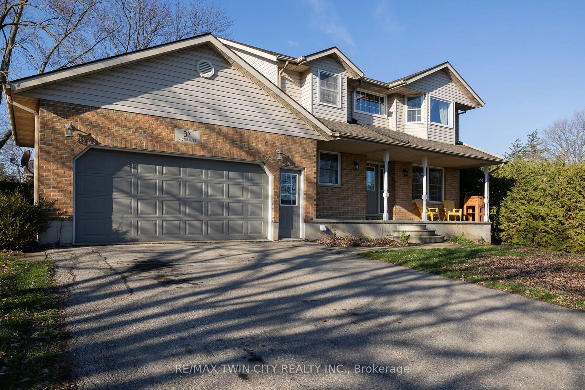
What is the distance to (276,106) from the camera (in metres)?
12.6

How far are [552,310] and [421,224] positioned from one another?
9.30m

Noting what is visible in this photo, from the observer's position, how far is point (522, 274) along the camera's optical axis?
8109 mm

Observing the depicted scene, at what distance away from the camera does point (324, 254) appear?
33.3 ft

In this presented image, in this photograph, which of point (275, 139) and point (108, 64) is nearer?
point (108, 64)

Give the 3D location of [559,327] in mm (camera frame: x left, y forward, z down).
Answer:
(-3391, 5113, 1679)

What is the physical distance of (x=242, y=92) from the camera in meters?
11.9

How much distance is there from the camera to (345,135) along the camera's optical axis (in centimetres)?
1311

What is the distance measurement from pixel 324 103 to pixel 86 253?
33.3ft

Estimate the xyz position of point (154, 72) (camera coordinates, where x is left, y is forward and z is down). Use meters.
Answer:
(3.63, 10.58, -3.20)

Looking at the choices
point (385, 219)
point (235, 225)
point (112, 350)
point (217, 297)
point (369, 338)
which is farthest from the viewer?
point (385, 219)

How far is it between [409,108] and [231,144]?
387 inches

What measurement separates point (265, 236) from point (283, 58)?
21.4ft

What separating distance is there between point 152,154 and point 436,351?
869 centimetres

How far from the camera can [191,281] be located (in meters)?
6.45

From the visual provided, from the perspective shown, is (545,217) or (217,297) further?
(545,217)

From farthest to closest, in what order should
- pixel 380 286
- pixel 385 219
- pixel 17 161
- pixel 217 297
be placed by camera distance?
1. pixel 17 161
2. pixel 385 219
3. pixel 380 286
4. pixel 217 297

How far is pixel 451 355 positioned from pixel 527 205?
12367 millimetres

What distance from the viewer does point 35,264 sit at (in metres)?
7.11

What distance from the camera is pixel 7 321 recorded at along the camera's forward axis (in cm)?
420

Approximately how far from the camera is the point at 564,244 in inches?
516

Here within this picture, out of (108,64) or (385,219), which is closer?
(108,64)

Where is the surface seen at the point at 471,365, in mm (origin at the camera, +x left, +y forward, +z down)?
(-1687, 3789, 1604)
